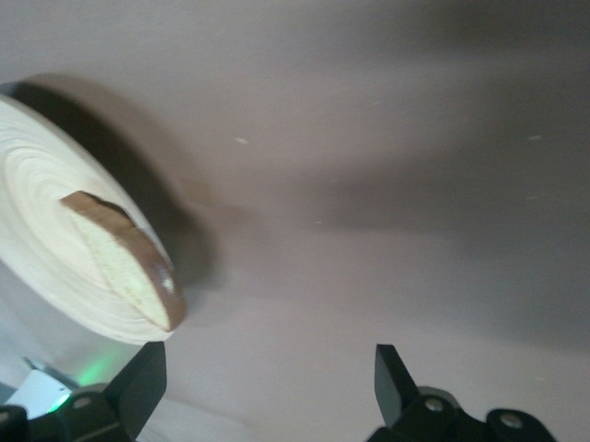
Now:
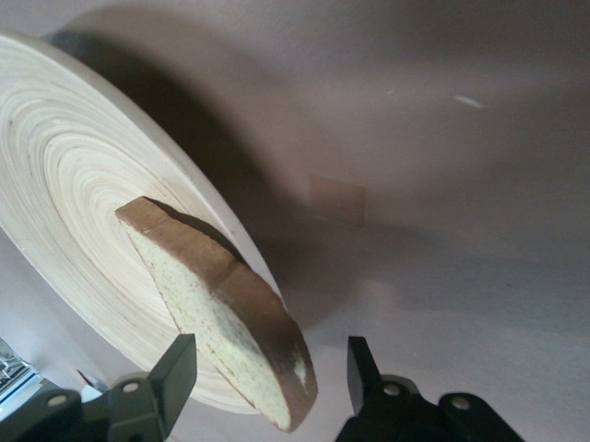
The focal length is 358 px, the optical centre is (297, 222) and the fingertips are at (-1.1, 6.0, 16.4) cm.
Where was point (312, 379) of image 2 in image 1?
[179, 291]
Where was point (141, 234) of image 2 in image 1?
[77, 214]
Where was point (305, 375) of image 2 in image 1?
[173, 287]
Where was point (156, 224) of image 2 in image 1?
[87, 207]
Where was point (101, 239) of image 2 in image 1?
[49, 223]
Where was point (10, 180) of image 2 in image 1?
out of view
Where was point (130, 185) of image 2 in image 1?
[70, 183]
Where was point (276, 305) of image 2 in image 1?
[151, 247]
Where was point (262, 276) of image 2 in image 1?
[146, 232]
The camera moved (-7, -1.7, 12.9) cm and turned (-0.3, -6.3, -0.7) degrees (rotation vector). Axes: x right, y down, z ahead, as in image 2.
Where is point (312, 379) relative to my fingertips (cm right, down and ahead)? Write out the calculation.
In image 1: (179, 291)
Lens distortion: small
Without the rotation = (179, 291) rotated by (0.3, 6.3, 0.7) degrees = (221, 286)
Shift in y = 286 - 379 = -93 px
Pixels from centre = 286 - 222 = 64 px
Depth = (focal length · move down - pixels from centre · move ahead) / shift = (358 · (-1.7) - 64 · 12.9) / (-93) = (-608.6 - 825.6) / (-93) = -1434.2 / (-93) = 15.4 cm
Right of the camera = (x - centre x) · depth / focal length = (312 - 297) · 15.4 / 358 = 0.6 cm
Down from the camera = (y - centre y) · depth / focal length = (379 - 222) · 15.4 / 358 = 6.8 cm
Offset = (right, down, depth) - fingertips = (0.6, 6.8, 15.4) - (-1.1, 6.0, 16.4) = (1.7, 0.8, -1.0) cm
Between the fingers? yes
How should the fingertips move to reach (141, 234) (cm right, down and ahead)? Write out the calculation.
In image 1: (77, 214)
Lens distortion: small
Without the rotation = (77, 214) rotated by (0.3, 6.3, 0.7) degrees = (128, 210)
Shift in y = 210 - 234 = -24 px
Pixels from centre = 210 - 222 = -12 px
Depth = (focal length · move down - pixels from centre · move ahead) / shift = (358 · (-1.7) - (-12) · 12.9) / (-24) = (-608.6 - (-154.8)) / (-24) = -453.8 / (-24) = 18.9 cm
Right of the camera = (x - centre x) · depth / focal length = (141 - 297) · 18.9 / 358 = -8.2 cm
Down from the camera = (y - centre y) · depth / focal length = (234 - 222) · 18.9 / 358 = 0.6 cm
Offset = (right, down, depth) - fingertips = (-8.2, 0.6, 18.9) - (-1.1, 6.0, 16.4) = (-7.1, -5.4, 2.5) cm
Between the fingers? no
